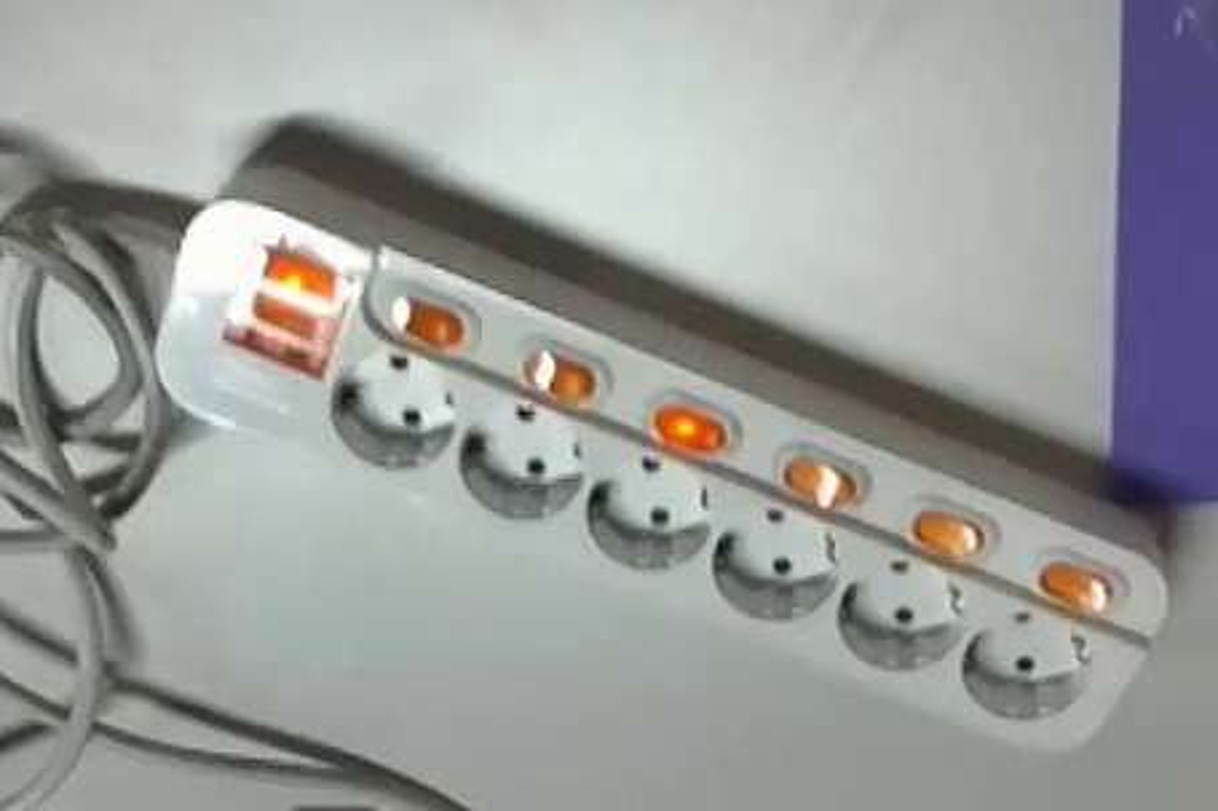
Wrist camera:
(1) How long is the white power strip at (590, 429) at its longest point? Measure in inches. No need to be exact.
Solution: 12 in
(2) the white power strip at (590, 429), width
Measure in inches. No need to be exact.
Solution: 3 in
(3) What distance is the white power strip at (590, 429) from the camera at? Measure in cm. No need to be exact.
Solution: 59 cm
